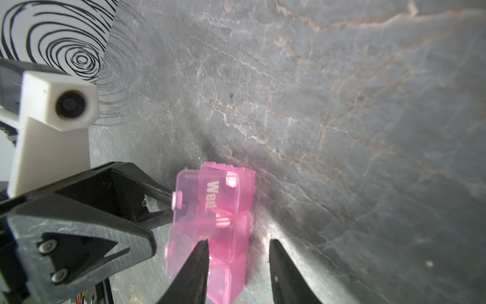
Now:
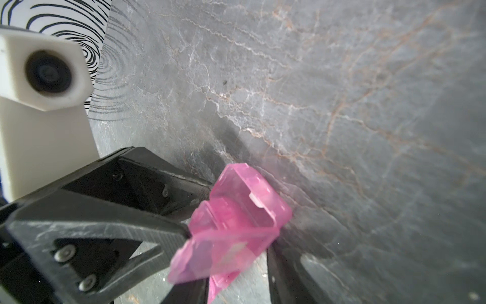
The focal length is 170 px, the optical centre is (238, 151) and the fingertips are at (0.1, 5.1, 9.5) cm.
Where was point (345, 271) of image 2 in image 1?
[335, 253]
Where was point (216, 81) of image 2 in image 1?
[223, 94]
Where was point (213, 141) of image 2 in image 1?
[220, 147]
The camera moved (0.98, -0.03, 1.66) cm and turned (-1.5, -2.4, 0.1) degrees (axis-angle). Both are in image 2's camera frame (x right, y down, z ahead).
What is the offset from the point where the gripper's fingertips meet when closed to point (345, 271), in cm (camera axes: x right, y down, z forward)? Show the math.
Match in image 1: (335, 253)
Lens distortion: small
Corrected for the turn = (335, 253) rotated by (1.5, 2.4, -0.1) degrees = (343, 249)
Disparity in y = 249 - 271 = -22 px
Pixels from centre = 249 - 151 = 98 px
Depth = (focal length * move down - pixels from centre * move ahead) / disparity = (170 * (-0.03) - 98 * 1.66) / (-22) = (-5.1 - 162.68) / (-22) = -167.78 / (-22) = 7.6 cm
Right of the camera ≈ 4.8 cm
Down from the camera ≈ 5.1 cm
Offset = (right, down, depth) - fingertips = (4.8, 5.1, 7.6) - (0.1, 5.1, 9.5) = (4.7, 0.0, -1.9) cm
Between the fingers? maybe
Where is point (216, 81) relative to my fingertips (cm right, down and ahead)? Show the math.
Match in image 1: (223, 94)
Lens distortion: small
Corrected for the turn = (223, 94) rotated by (1.5, 2.4, -0.1) degrees = (230, 89)
Disparity in x = 230 - 216 = 14 px
Pixels from centre = 230 - 238 = -8 px
Depth = (focal length * move right - pixels from centre * move ahead) / disparity = (170 * 0.98 - (-8) * 1.66) / 14 = (166.6 - (-13.28)) / 14 = 179.88 / 14 = 12.8 cm
Right of the camera ≈ -1.6 cm
Down from the camera ≈ -4.9 cm
Offset = (right, down, depth) - fingertips = (-1.6, -4.9, 12.8) - (0.1, 5.1, 9.5) = (-1.7, -10.0, 3.3) cm
Between the fingers? no
